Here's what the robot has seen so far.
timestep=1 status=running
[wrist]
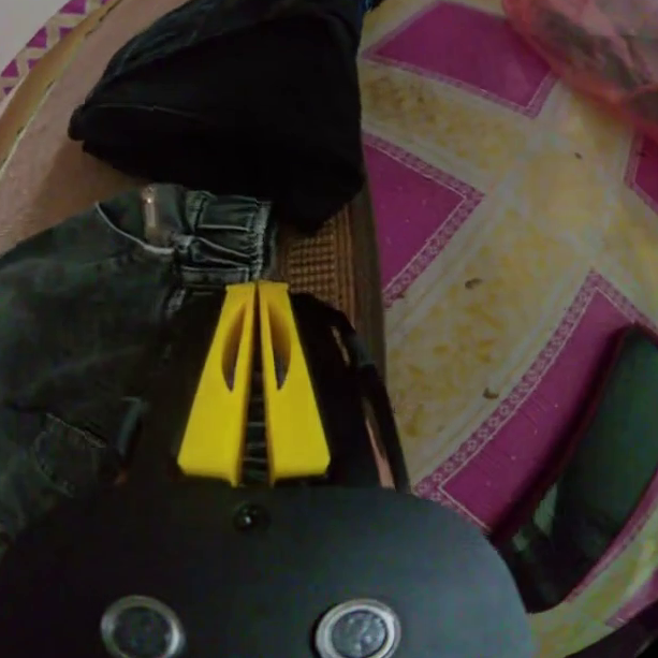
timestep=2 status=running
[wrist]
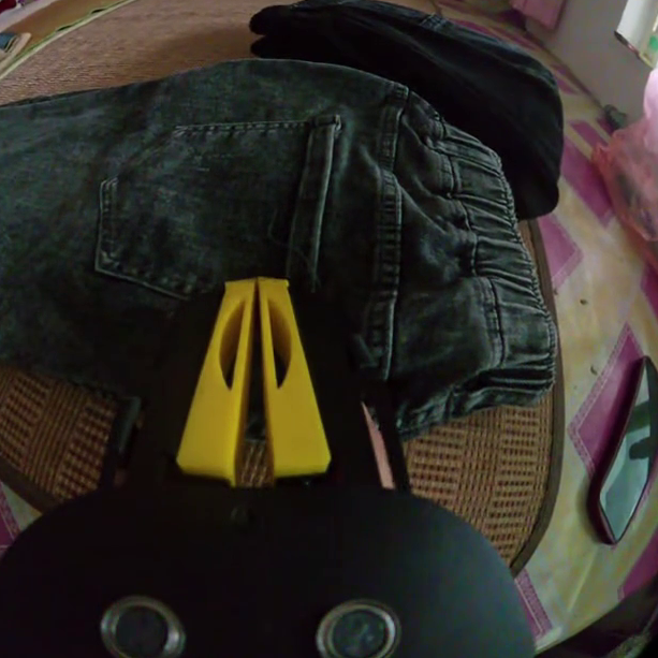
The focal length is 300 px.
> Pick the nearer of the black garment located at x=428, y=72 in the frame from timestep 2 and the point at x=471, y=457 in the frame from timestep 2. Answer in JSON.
{"value": "point at x=471, y=457 in the frame from timestep 2"}
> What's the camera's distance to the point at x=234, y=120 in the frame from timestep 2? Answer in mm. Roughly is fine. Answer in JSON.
{"value_mm": 221}
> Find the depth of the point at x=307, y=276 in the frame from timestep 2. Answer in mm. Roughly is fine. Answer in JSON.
{"value_mm": 196}
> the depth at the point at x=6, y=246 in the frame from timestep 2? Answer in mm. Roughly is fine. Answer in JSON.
{"value_mm": 159}
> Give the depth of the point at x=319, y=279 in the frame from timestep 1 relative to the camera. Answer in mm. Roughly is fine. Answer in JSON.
{"value_mm": 235}
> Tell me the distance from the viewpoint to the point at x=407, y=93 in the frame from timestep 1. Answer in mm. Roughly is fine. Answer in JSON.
{"value_mm": 245}
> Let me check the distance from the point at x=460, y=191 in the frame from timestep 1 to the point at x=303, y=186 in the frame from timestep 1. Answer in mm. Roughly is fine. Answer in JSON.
{"value_mm": 124}
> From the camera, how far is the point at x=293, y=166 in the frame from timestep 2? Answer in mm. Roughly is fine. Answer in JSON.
{"value_mm": 211}
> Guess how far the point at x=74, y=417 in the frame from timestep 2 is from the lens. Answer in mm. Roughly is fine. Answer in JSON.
{"value_mm": 162}
